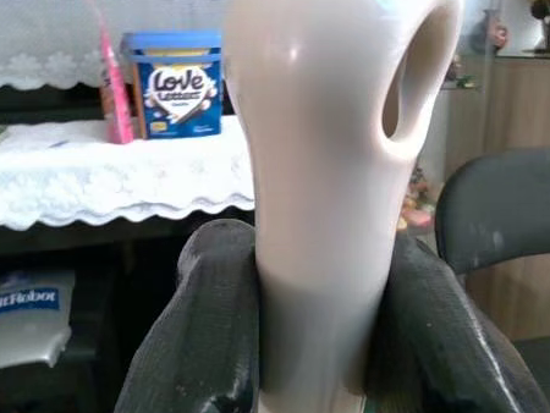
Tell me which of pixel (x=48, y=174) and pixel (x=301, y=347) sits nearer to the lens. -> Pixel (x=301, y=347), it seems.
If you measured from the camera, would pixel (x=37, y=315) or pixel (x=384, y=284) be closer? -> It looks like pixel (x=384, y=284) is nearer.
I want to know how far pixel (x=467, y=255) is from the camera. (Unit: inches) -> Roughly 30.1 inches from the viewpoint.
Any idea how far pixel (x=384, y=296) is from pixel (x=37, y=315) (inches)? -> I get 33.3 inches.
